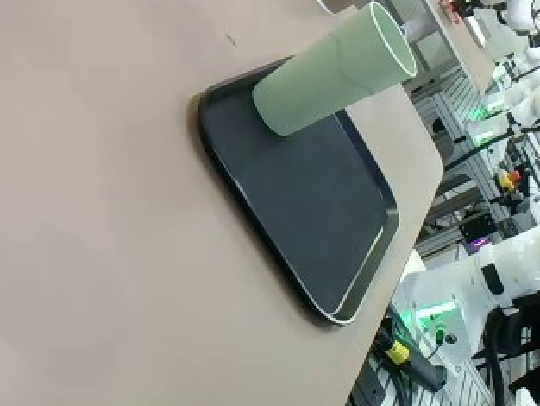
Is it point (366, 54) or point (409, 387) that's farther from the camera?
Point (409, 387).
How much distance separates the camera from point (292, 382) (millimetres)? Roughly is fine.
About 499 mm.
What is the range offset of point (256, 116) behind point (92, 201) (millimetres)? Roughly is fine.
About 234 mm.
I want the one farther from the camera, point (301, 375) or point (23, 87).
Point (301, 375).
